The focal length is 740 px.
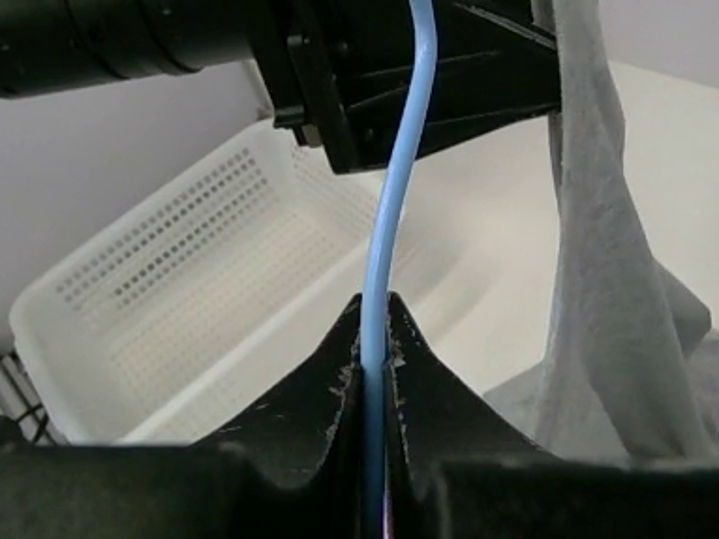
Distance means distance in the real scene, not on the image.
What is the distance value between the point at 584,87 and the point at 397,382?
13.6 cm

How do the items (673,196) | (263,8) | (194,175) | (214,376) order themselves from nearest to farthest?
(263,8), (214,376), (673,196), (194,175)

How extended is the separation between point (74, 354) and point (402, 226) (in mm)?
359

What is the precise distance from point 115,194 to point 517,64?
2.617ft

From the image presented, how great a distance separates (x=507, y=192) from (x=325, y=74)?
0.603 meters

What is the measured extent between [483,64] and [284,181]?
65.0 cm

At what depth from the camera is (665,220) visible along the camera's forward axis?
68.9cm

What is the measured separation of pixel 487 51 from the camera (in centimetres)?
20.3

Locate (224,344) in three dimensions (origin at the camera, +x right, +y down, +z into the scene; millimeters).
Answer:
(-137, 75, 764)

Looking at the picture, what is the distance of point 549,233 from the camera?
0.726m

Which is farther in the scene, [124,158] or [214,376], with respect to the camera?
[124,158]

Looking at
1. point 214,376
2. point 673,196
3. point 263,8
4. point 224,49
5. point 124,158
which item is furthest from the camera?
point 124,158

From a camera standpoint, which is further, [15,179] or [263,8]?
[15,179]

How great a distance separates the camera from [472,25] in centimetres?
19.8

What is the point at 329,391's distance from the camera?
3.84 inches

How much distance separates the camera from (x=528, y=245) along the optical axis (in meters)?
0.724

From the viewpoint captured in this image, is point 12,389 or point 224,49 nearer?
point 224,49

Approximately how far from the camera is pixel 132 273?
0.803 metres

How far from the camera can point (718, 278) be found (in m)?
0.631

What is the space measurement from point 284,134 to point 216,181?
92mm

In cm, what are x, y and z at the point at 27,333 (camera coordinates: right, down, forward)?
(-31.4, 5.9, 71.6)

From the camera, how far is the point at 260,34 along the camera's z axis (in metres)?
0.205

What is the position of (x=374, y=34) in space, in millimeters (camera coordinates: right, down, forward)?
(4, -65, 198)
